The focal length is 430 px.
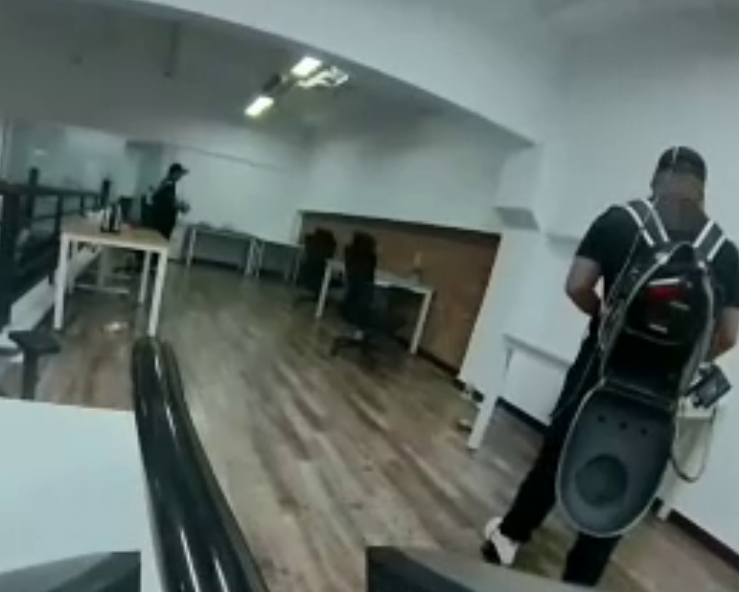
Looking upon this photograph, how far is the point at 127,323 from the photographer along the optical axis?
3.276 m

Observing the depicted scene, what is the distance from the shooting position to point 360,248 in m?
4.252

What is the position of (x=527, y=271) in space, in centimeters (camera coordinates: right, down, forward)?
(133.2, -21.3, 372.0)

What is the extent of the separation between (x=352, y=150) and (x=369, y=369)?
3.433m

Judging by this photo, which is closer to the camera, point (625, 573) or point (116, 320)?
point (625, 573)

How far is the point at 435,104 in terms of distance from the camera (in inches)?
130.94

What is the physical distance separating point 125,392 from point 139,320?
1.608 m

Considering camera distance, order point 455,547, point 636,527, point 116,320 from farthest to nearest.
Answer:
point 116,320 > point 636,527 > point 455,547

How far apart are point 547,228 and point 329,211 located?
324.5cm

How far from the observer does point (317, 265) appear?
576.6cm

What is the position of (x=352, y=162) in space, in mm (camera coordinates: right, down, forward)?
(-201, -1876, 6060)

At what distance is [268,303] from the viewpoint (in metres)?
5.846

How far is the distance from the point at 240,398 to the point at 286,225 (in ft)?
12.238

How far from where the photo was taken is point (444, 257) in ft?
15.908

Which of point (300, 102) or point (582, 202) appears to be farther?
point (300, 102)

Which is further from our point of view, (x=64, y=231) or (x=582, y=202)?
(x=582, y=202)

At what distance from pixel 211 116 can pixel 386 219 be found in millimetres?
2615

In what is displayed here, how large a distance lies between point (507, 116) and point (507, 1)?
0.956m

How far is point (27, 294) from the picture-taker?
2907 mm

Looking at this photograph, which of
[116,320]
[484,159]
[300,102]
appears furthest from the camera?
[300,102]

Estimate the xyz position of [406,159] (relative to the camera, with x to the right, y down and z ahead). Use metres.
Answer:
(0.509, -1.745, 5.601)

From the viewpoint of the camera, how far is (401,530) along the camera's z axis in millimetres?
1668

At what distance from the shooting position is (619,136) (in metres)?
3.117
